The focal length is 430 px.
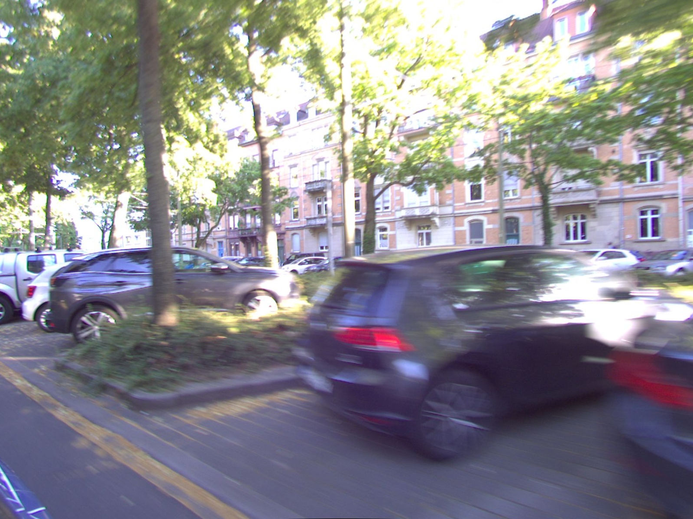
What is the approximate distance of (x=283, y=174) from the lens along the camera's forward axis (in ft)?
167

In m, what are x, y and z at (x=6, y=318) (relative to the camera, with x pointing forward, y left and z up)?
(10.67, 8.44, -1.43)

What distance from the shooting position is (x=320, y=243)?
1880 inches

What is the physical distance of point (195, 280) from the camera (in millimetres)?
7463

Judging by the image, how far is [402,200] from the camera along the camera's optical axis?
39590mm

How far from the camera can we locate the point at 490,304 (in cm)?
307

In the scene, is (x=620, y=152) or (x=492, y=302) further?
(x=620, y=152)

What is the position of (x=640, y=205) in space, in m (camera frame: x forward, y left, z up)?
(29.25, -19.83, 3.58)

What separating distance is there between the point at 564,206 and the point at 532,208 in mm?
2240

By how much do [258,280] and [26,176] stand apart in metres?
23.5

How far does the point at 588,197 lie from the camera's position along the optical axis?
99.1ft

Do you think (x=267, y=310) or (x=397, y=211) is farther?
(x=397, y=211)

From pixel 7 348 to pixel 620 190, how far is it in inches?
1337

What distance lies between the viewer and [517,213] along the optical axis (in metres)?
34.3

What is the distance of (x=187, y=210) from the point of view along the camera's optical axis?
119 feet

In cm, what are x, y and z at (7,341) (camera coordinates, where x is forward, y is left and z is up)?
(825, 650, -154)

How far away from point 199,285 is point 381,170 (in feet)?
68.6

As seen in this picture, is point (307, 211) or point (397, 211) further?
point (307, 211)

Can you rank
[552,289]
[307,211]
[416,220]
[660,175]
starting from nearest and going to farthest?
[552,289] → [660,175] → [416,220] → [307,211]

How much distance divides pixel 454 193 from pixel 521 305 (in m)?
36.0

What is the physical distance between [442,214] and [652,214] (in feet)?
49.5

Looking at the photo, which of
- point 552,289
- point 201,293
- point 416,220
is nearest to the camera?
point 552,289

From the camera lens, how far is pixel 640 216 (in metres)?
29.5
